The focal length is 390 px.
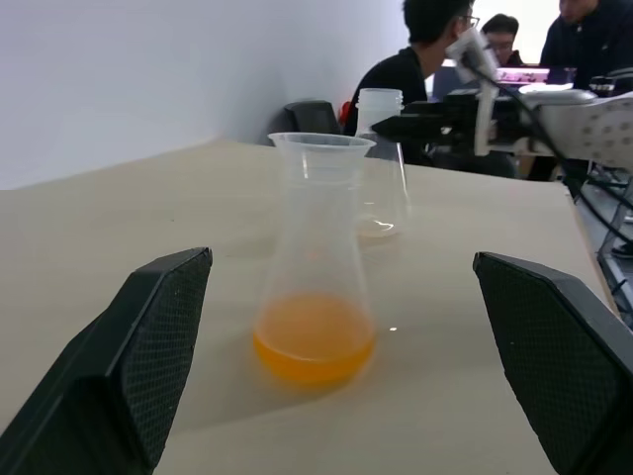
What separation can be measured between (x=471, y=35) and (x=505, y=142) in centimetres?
9.5

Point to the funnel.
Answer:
(321, 154)

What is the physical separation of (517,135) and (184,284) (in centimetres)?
34.4

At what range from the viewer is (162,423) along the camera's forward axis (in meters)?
0.071

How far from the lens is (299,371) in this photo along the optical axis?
0.261 metres

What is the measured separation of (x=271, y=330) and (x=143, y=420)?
0.215 meters

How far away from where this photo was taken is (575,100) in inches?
12.60

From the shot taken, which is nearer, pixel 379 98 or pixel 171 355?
pixel 171 355

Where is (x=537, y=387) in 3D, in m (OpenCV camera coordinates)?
(0.042, 0.028, 0.074)

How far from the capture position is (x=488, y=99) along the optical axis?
12.92 inches

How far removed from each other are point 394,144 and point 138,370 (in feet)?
1.198

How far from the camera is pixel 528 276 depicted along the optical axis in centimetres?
7.9

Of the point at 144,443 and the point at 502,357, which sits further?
the point at 502,357

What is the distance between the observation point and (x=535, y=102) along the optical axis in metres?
0.334

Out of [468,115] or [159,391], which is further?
[468,115]

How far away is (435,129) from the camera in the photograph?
0.360m

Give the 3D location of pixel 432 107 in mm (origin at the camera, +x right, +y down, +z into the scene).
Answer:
(109, -123, 364)

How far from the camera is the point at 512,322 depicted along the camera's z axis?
83 mm
